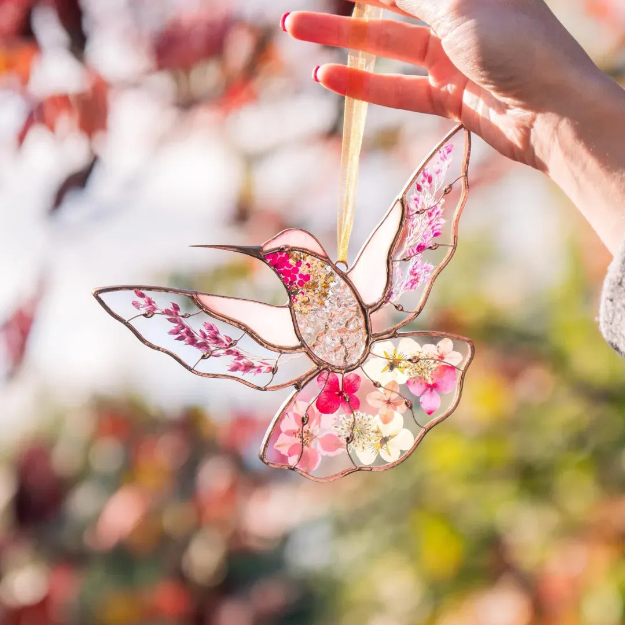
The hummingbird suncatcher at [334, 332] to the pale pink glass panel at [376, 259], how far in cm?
3.8 cm
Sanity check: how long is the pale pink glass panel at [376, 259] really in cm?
4.7 cm
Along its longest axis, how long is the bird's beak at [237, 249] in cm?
2.9 cm
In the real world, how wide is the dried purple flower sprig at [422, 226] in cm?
1.6 cm
